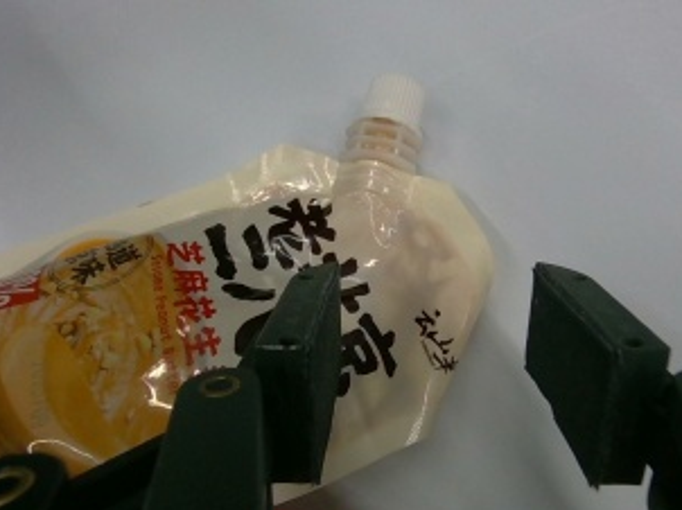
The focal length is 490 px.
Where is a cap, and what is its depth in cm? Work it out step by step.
Position in the image: (396, 95)
Edge pixels: (368, 90), (422, 109)
Size in pixels = sqrt((422 - 368)**2 + (109 - 90)**2) = 57 px
Physical size ~ 1.6 cm
Distance = focal length * physical size / size in pixels = 490 * 1.6 / 57 = 13.8 cm
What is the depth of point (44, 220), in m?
0.144
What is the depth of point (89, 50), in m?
0.168
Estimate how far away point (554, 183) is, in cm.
14.7
